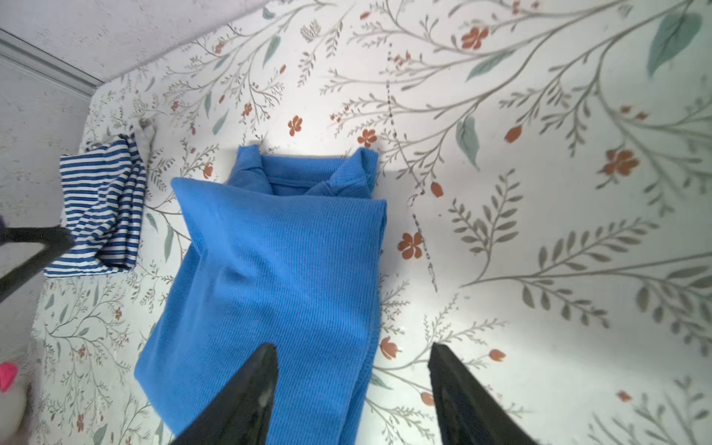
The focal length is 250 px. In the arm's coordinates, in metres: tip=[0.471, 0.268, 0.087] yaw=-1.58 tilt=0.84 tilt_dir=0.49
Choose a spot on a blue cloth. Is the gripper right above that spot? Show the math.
Blue cloth: at (278, 275)
Going straight down, the gripper lands at: (402, 330)
Gap right in the image ≈ -0.067 m
Gap up in the image ≈ 0.030 m
Image right, in the arm's axes = (cos(yaw), sin(yaw)) = (cos(-1.58), sin(-1.58)) = (-0.009, -1.000)
Image up, in the arm's axes = (-sin(yaw), cos(yaw)) = (1.000, -0.009)
Move = gap right × image right + gap up × image up = -0.067 × (-0.009, -1.000) + 0.030 × (1.000, -0.009) = (0.031, 0.067) m
Goal = tip + move = (0.471, 0.268) + (0.031, 0.067) = (0.502, 0.335) m
Distance to move = √(0.031² + 0.067²) = 0.074 m
Lined up (within 0.02 m)? 0.074 ≥ 0.02, so no
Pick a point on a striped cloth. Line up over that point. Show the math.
Striped cloth: at (102, 175)
Going straight down, the gripper lands at: (402, 330)
Gap right in the image ≈ -0.386 m
Gap up in the image ≈ 0.156 m
Image right, in the arm's axes = (cos(yaw), sin(yaw)) = (cos(-1.58), sin(-1.58)) = (-0.009, -1.000)
Image up, in the arm's axes = (-sin(yaw), cos(yaw)) = (1.000, -0.009)
Move = gap right × image right + gap up × image up = -0.386 × (-0.009, -1.000) + 0.156 × (1.000, -0.009) = (0.159, 0.385) m
Goal = tip + move = (0.471, 0.268) + (0.159, 0.385) = (0.630, 0.653) m
Distance to move = √(0.159² + 0.385²) = 0.417 m
Already lined up (within 0.02 m)? 0.417 ≥ 0.02, so no
